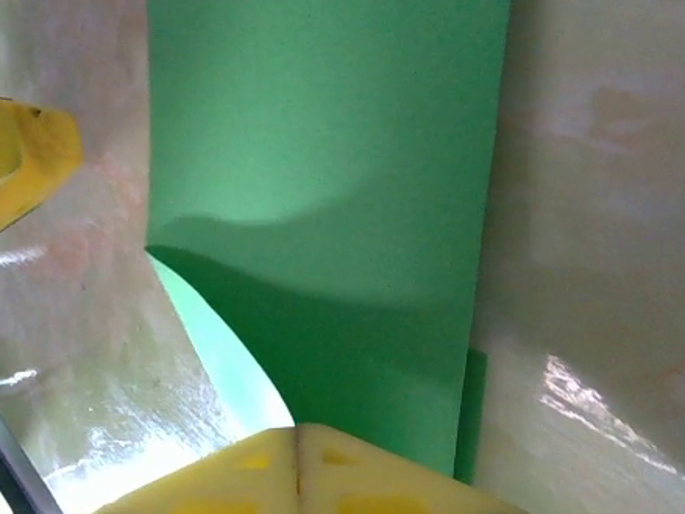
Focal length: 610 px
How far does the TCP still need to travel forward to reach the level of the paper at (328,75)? ~0.059 m
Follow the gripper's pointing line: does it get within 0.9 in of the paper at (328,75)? nope
